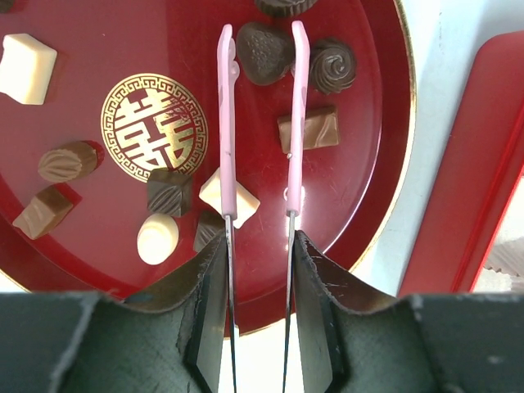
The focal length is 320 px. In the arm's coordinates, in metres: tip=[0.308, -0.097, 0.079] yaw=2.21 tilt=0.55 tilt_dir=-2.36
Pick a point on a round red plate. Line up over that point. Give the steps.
Round red plate: at (360, 164)
Spot straight below the gripper: (270, 192)
Gap right in the image ≈ 0.056 m
Gap up in the image ≈ 0.020 m
Image right, in the arm's axes = (cos(yaw), sin(yaw)) = (cos(2.21), sin(2.21)) = (-0.597, 0.803)
Image up, in the arm's axes = (-sin(yaw), cos(yaw)) = (-0.803, -0.597)
Move = gap right × image right + gap up × image up = 0.056 × (-0.597, 0.803) + 0.020 × (-0.803, -0.597) = (-0.049, 0.033) m
Goal = tip + move = (0.308, -0.097) + (-0.049, 0.033) = (0.259, -0.064) m
Distance to move = √((-0.049)² + 0.033²) = 0.059 m
Lined up before moving (within 0.02 m)? 0.059 ≥ 0.02, so no
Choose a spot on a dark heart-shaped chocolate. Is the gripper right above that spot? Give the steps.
Dark heart-shaped chocolate: at (264, 51)
Spot straight below the gripper: (270, 192)
Gap right in the image ≈ -0.002 m
Gap up in the image ≈ 0.084 m
Image right, in the arm's axes = (cos(yaw), sin(yaw)) = (cos(2.21), sin(2.21)) = (-0.597, 0.803)
Image up, in the arm's axes = (-sin(yaw), cos(yaw)) = (-0.803, -0.597)
Move = gap right × image right + gap up × image up = -0.002 × (-0.597, 0.803) + 0.084 × (-0.803, -0.597) = (-0.066, -0.052) m
Goal = tip + move = (0.308, -0.097) + (-0.066, -0.052) = (0.242, -0.149) m
Distance to move = √((-0.066)² + (-0.052)²) = 0.084 m
Lined up (within 0.02 m)? 0.084 ≥ 0.02, so no
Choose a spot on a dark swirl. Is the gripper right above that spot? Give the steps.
Dark swirl: at (333, 66)
Spot straight below the gripper: (270, 192)
Gap right in the image ≈ 0.034 m
Gap up in the image ≈ 0.077 m
Image right, in the arm's axes = (cos(yaw), sin(yaw)) = (cos(2.21), sin(2.21)) = (-0.597, 0.803)
Image up, in the arm's axes = (-sin(yaw), cos(yaw)) = (-0.803, -0.597)
Move = gap right × image right + gap up × image up = 0.034 × (-0.597, 0.803) + 0.077 × (-0.803, -0.597) = (-0.082, -0.019) m
Goal = tip + move = (0.308, -0.097) + (-0.082, -0.019) = (0.226, -0.116) m
Distance to move = √((-0.082)² + (-0.019)²) = 0.084 m
Lined up (within 0.02 m)? 0.084 ≥ 0.02, so no
